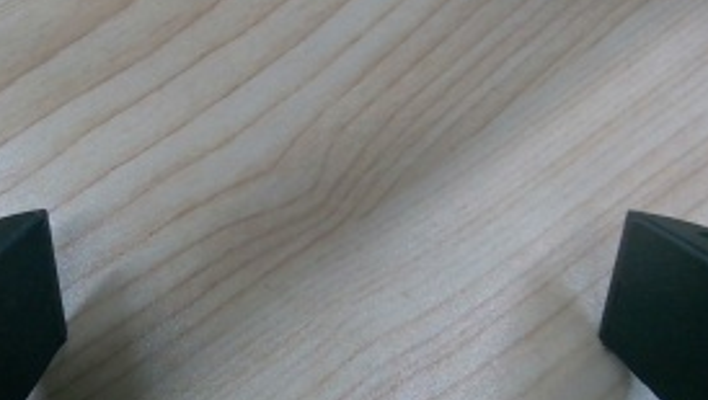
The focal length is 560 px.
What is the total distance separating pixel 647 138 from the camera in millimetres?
167

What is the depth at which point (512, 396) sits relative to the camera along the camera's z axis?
129 mm

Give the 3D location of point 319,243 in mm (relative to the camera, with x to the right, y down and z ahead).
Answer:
(-9, 11, 139)

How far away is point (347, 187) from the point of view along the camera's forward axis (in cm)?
14.7

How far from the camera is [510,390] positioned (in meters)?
0.130

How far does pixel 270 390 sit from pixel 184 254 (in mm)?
39

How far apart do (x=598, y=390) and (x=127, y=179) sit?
12.4 cm

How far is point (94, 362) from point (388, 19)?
0.416 feet

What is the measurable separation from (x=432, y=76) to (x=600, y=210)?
5.8cm

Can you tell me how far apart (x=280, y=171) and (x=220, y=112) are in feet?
0.081

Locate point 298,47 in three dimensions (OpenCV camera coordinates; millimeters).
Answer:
(-17, -44, 165)

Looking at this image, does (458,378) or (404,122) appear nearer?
(458,378)

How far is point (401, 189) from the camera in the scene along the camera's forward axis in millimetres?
149

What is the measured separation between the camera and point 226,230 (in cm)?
13.7

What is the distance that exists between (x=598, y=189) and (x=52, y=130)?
14.6 cm

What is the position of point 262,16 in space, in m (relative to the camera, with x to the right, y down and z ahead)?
(-0.028, -0.055, 0.169)

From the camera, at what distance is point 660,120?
0.170 meters

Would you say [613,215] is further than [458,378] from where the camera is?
Yes

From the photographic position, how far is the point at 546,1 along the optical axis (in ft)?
0.609

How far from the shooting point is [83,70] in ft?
0.498
